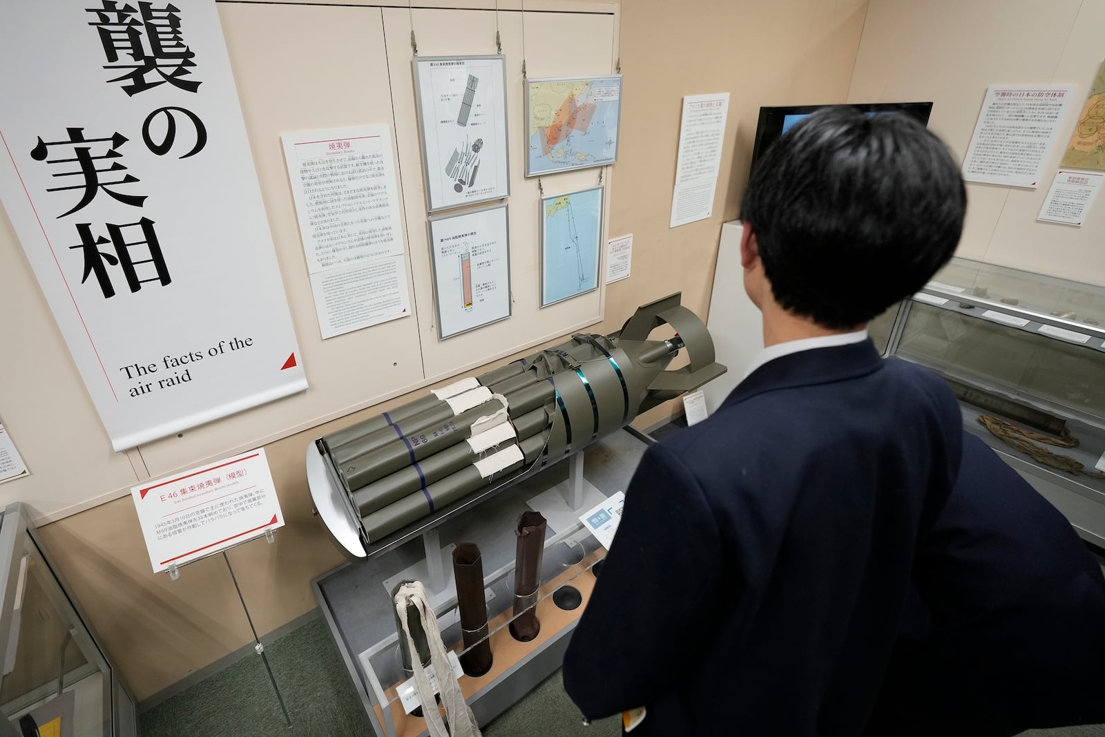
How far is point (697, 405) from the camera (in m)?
2.70
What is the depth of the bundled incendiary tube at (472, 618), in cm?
138.6
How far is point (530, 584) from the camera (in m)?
1.49
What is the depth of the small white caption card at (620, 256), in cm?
218.9
